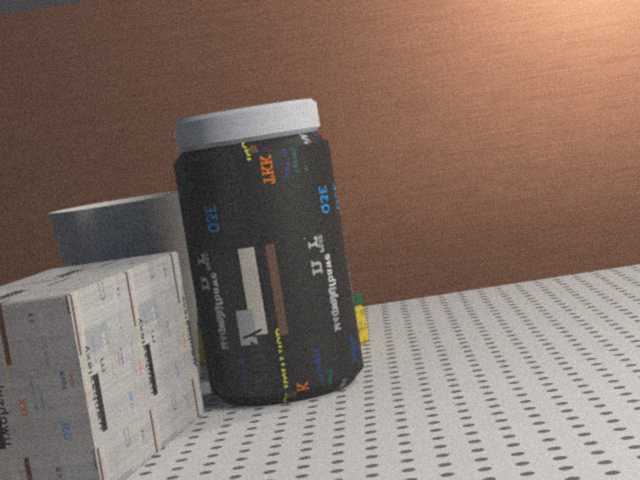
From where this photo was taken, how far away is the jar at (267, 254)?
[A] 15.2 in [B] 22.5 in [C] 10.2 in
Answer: B
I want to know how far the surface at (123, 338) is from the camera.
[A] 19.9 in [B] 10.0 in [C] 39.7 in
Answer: A
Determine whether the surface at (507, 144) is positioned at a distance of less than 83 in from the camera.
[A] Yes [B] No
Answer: A
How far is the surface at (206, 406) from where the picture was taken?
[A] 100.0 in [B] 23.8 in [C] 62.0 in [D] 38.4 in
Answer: B
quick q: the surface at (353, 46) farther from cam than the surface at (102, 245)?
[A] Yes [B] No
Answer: A
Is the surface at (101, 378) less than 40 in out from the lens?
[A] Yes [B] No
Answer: A
